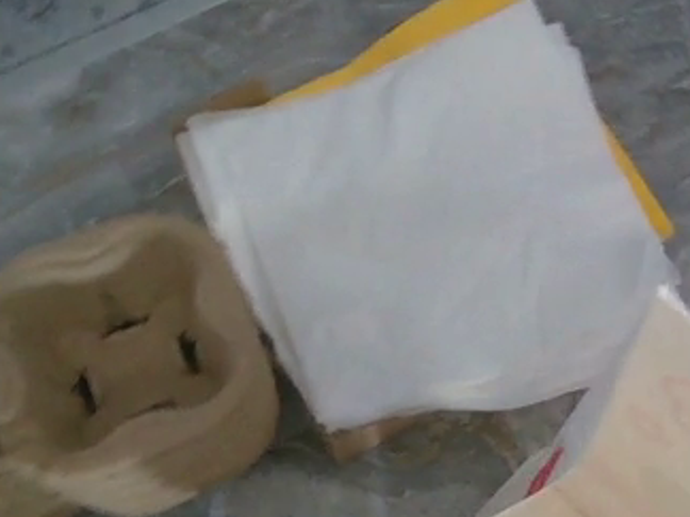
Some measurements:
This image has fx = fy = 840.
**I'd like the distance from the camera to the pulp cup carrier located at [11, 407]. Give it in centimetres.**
34.7 centimetres

